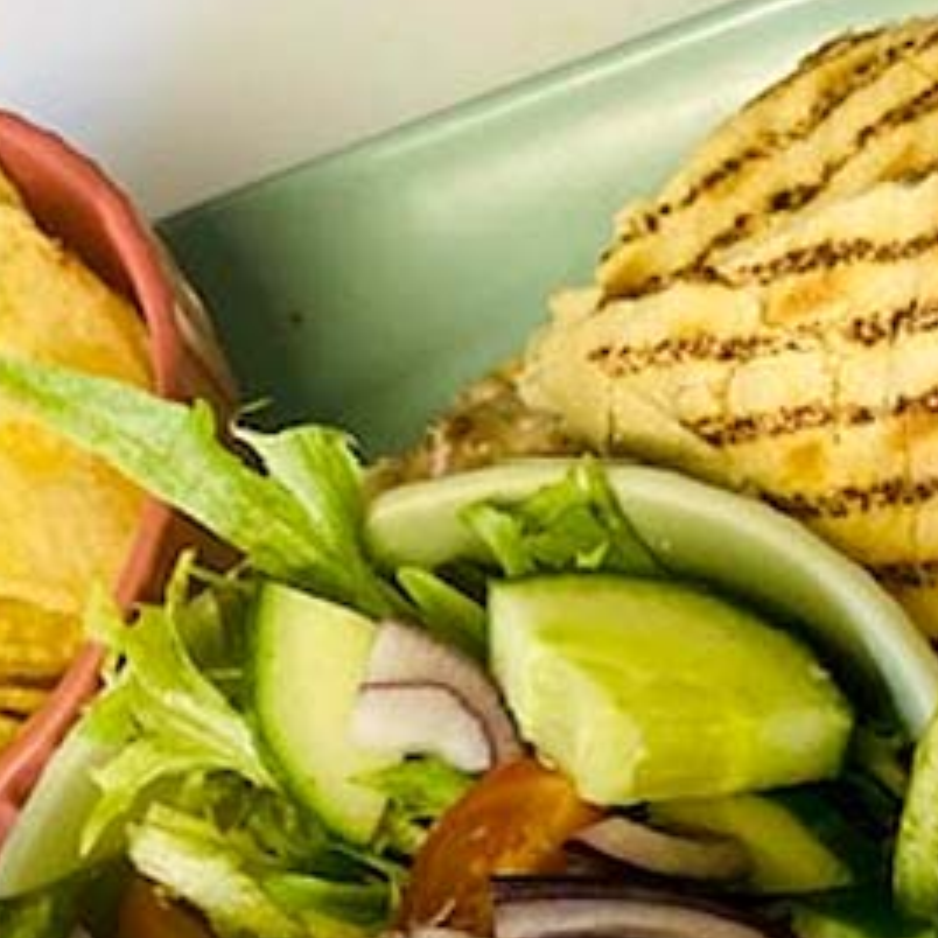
Any idea how wide the cucumber slice near (663, 691) is? -> For the cucumber slice near (663, 691), the width is 2.2 cm.
Before I go further, how long is the cucumber slice near (663, 691)? -> The physical length of the cucumber slice near (663, 691) comes to roughly 3.7 cm.
Looking at this photo, what's the depth of the cucumber slice near (663, 691)? -> The distance between the lens and the cucumber slice near (663, 691) is 46.8 cm.
